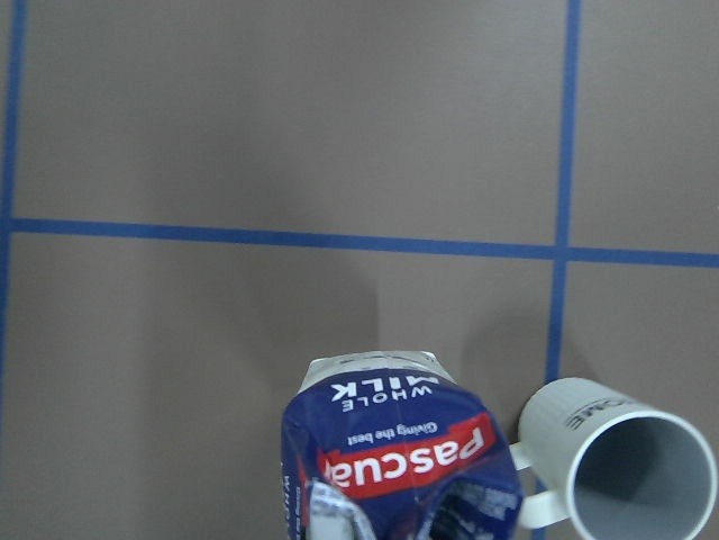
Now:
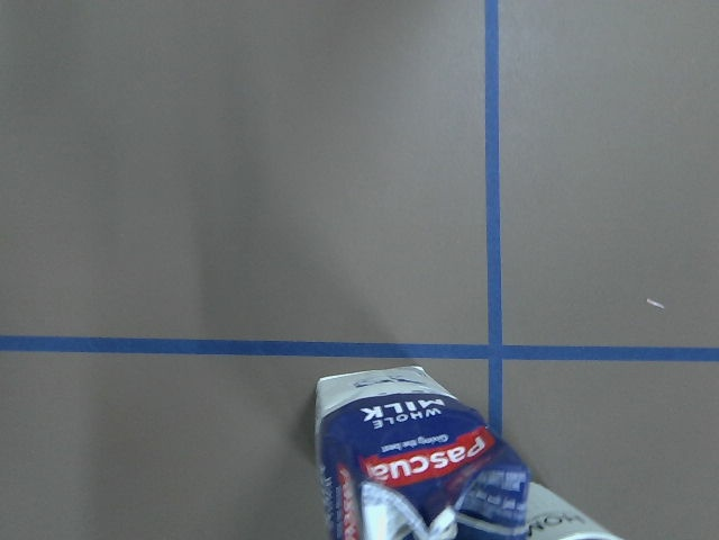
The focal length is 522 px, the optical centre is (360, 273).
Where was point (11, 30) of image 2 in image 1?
out of view
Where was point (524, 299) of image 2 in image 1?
[592, 201]
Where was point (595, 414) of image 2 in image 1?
[660, 319]
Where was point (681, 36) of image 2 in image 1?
out of view
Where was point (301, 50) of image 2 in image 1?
out of view
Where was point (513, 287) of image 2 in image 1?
[582, 188]
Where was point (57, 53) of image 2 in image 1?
out of view
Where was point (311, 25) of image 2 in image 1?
out of view
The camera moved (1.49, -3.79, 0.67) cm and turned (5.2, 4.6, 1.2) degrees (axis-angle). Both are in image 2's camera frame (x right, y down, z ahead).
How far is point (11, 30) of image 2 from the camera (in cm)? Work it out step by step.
Same point in image 1: out of view, so can't triangulate
Depth by eye ≈ 34.8 cm
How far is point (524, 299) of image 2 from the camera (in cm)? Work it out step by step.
Same point in image 1: (592, 201)
Lens distortion: small
Corrected for the turn = (592, 201) rotated by (-5.2, -4.6, -1.2) degrees = (541, 246)
Shift in y = 246 - 299 = -53 px
Pixels from centre = 246 - 273 = -27 px
Depth = (focal length * move down - pixels from centre * move ahead) / shift = (522 * (-3.79) - (-27) * 0.67) / (-53) = (-1978.38 - (-18.09)) / (-53) = -1960.29 / (-53) = 37.0 cm
